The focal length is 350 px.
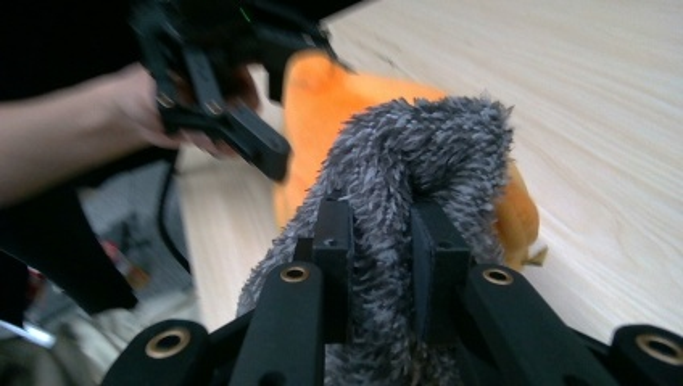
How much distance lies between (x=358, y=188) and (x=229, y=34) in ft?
0.52

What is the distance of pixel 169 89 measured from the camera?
0.539ft

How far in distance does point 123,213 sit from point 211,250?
143.2 centimetres

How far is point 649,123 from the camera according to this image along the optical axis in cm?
24.8

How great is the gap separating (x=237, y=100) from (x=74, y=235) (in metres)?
0.31

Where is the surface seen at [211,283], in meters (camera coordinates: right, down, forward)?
(-0.093, 0.065, 0.250)

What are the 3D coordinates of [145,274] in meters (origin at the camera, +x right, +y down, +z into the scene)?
(-0.664, 0.277, 1.183)

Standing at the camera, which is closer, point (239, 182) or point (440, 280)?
point (440, 280)

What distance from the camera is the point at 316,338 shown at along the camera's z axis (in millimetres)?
51

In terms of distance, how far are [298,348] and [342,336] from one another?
0.03 metres

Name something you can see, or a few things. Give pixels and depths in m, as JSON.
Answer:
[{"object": "fuzzy grey cloth", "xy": [418, 151], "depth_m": 0.089}]

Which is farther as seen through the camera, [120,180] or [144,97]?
[120,180]

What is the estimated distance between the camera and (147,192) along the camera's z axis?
1511 millimetres

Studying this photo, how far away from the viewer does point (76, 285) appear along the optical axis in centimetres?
42.2

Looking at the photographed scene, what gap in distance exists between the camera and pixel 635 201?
0.21 meters

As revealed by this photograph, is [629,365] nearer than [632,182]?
Yes

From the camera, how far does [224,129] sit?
0.542 feet

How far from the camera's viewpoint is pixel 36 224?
36.5cm
